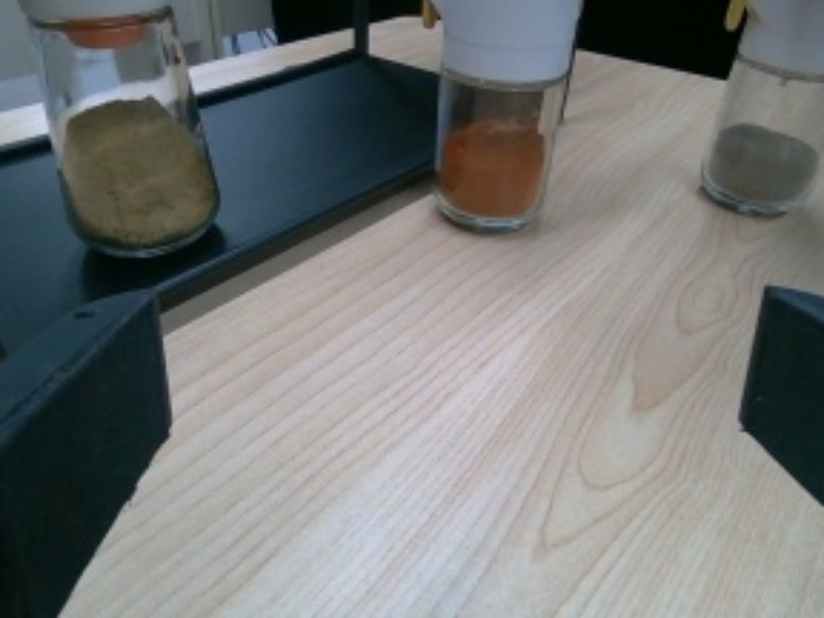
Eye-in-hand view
In camera coordinates, the reddish-brown spice @ (x=493, y=158) has a depth of 30.3 centimeters.
In reality, the reddish-brown spice @ (x=493, y=158) is 5.0 centimeters wide.
